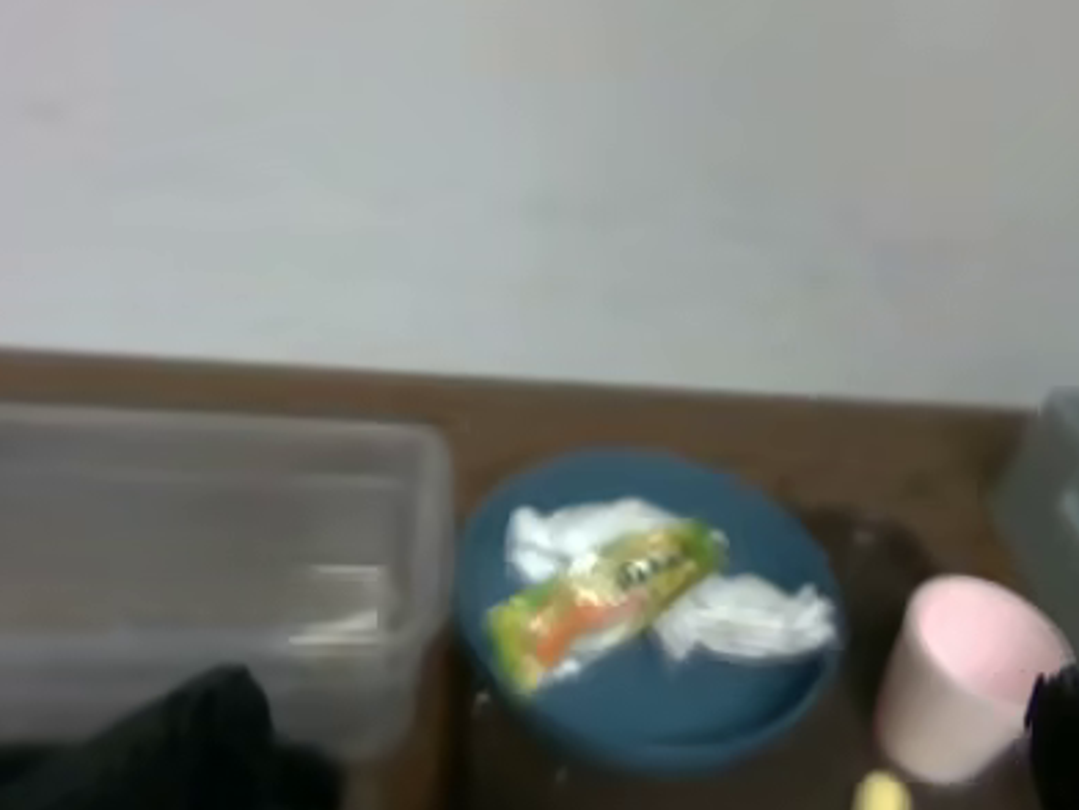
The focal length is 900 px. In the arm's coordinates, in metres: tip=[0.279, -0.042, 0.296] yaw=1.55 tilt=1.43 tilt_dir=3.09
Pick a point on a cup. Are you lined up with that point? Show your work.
Cup: at (981, 643)
Spot straight below the gripper: below the image
Offset right in the image ≈ 0.220 m
Offset up in the image ≈ 0.243 m
Image right, in the arm's axes = (cos(yaw), sin(yaw)) = (cos(1.55), sin(1.55)) = (0.021, 1.000)
Image up, in the arm's axes = (-sin(yaw), cos(yaw)) = (-1.000, 0.021)
Move = offset right × image right + offset up × image up = 0.220 × (0.021, 1.000) + 0.243 × (-1.000, 0.021) = (-0.238, 0.225) m
New position = tip + move = (0.279, -0.042) + (-0.238, 0.225) = (0.041, 0.183) m
Distance to move = √((-0.238)² + 0.225²) = 0.328 m
Lined up (within 0.02 m)? 0.328 ≥ 0.02, so no
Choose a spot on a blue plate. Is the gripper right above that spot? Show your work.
Blue plate: at (661, 714)
Spot straight below the gripper: below the image
Offset right in the image ≈ 0.069 m
Offset up in the image ≈ 0.225 m
Image right, in the arm's axes = (cos(yaw), sin(yaw)) = (cos(1.55), sin(1.55)) = (0.021, 1.000)
Image up, in the arm's axes = (-sin(yaw), cos(yaw)) = (-1.000, 0.021)
Move = offset right × image right + offset up × image up = 0.069 × (0.021, 1.000) + 0.225 × (-1.000, 0.021) = (-0.224, 0.074) m
New position = tip + move = (0.279, -0.042) + (-0.224, 0.074) = (0.055, 0.032) m
Distance to move = √((-0.224)² + 0.074²) = 0.236 m
Lined up (within 0.02 m)? 0.236 ≥ 0.02, so no
